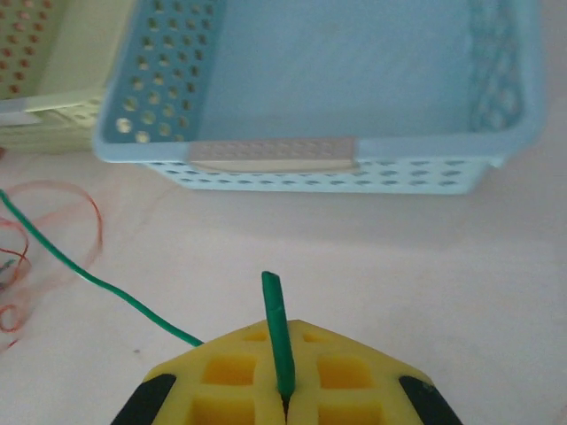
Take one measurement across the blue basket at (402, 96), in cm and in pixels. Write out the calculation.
True span: about 20.7 cm
Edge pixels: (106, 96), (543, 96)
Span in pixels = 543 - 106 = 437 px
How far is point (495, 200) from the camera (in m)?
0.193
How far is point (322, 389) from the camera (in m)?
0.061
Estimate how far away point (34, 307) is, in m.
0.275
